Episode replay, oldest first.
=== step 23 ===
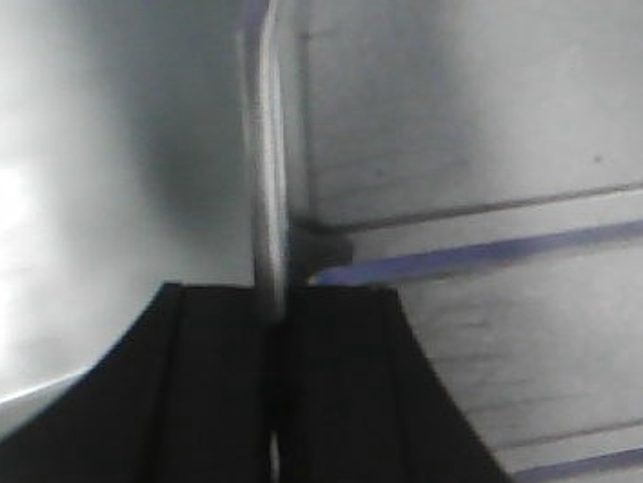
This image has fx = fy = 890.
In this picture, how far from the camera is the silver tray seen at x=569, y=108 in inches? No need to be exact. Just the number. 5
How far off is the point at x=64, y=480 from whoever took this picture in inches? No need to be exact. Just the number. 3
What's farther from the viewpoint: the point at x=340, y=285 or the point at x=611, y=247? point at x=611, y=247
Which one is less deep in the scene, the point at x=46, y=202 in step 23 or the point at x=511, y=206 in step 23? point at x=511, y=206 in step 23
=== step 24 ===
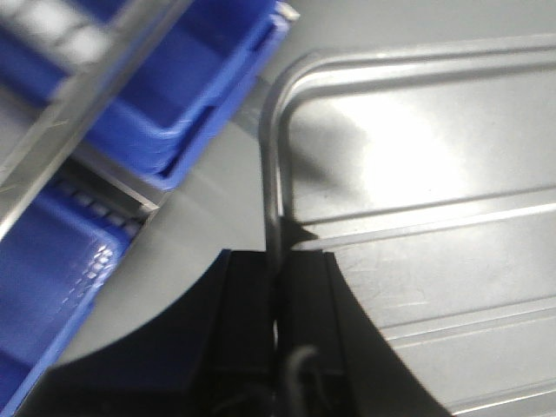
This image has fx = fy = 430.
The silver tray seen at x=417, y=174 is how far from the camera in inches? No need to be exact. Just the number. 6
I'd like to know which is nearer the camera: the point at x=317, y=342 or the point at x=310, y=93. point at x=317, y=342
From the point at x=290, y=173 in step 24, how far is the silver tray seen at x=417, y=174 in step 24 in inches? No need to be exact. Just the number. 2
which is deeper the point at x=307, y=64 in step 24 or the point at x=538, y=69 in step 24 point at x=538, y=69 in step 24
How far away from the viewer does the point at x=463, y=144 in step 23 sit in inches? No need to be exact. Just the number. 5
